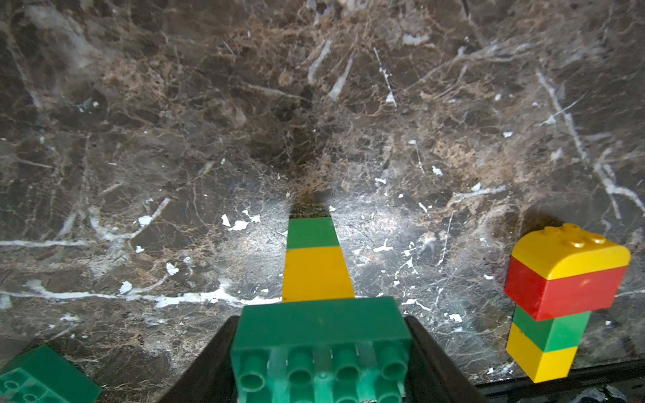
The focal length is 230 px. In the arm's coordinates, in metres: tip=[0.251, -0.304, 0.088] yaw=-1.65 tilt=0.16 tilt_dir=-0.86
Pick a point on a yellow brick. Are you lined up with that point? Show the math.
Yellow brick: at (315, 273)
Spot straight below the gripper: (319, 329)
Gap right in the picture ≈ 0.000 m
Gap up in the picture ≈ 0.010 m
Picture right, in the arm's axes = (cos(yaw), sin(yaw)) = (cos(-1.65), sin(-1.65)) = (-0.079, -0.997)
Picture up, in the arm's axes = (-sin(yaw), cos(yaw)) = (0.997, -0.079)
Move = gap right × picture right + gap up × picture up = 0.000 × (-0.079, -0.997) + 0.010 × (0.997, -0.079) = (0.010, -0.001) m
New position = tip + move = (0.251, -0.304) + (0.010, -0.001) = (0.261, -0.305) m
Length of the move = √(0.010² + (-0.001)²) = 0.010 m
Lined up (within 0.02 m)? 0.010 < 0.02, so yes
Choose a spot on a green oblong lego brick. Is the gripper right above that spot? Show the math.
Green oblong lego brick: at (320, 327)
Spot straight below the gripper: (319, 329)
Gap right in the picture ≈ -0.001 m
Gap up in the picture ≈ 0.011 m
Picture right, in the arm's axes = (cos(yaw), sin(yaw)) = (cos(-1.65), sin(-1.65)) = (-0.079, -0.997)
Picture up, in the arm's axes = (-sin(yaw), cos(yaw)) = (0.997, -0.079)
Move = gap right × picture right + gap up × picture up = -0.001 × (-0.079, -0.997) + 0.011 × (0.997, -0.079) = (0.011, 0.000) m
New position = tip + move = (0.251, -0.304) + (0.011, 0.000) = (0.262, -0.304) m
Length of the move = √(0.011² + 0.000²) = 0.011 m
Lined up (within 0.02 m)? 0.011 < 0.02, so yes
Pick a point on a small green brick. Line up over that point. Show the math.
Small green brick: at (312, 232)
Spot straight below the gripper: (319, 329)
Gap right in the picture ≈ 0.002 m
Gap up in the picture ≈ 0.012 m
Picture right, in the arm's axes = (cos(yaw), sin(yaw)) = (cos(-1.65), sin(-1.65)) = (-0.079, -0.997)
Picture up, in the arm's axes = (-sin(yaw), cos(yaw)) = (0.997, -0.079)
Move = gap right × picture right + gap up × picture up = 0.002 × (-0.079, -0.997) + 0.012 × (0.997, -0.079) = (0.012, -0.003) m
New position = tip + move = (0.251, -0.304) + (0.012, -0.003) = (0.263, -0.307) m
Length of the move = √(0.012² + (-0.003)²) = 0.012 m
Lined up before the move (within 0.02 m)? 0.012 < 0.02, so yes
